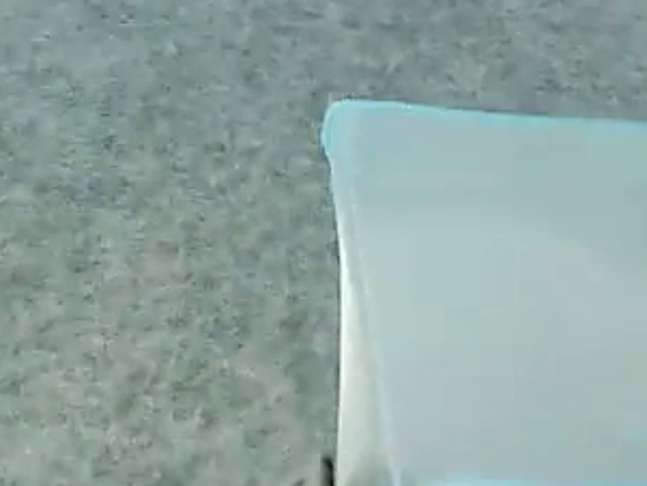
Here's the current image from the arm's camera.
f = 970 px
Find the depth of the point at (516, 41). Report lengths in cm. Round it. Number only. 31
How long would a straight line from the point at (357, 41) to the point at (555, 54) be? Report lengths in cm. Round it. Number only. 6
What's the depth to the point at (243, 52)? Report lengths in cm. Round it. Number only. 32
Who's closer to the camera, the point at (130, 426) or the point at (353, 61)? point at (130, 426)
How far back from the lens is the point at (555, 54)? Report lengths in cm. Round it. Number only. 31
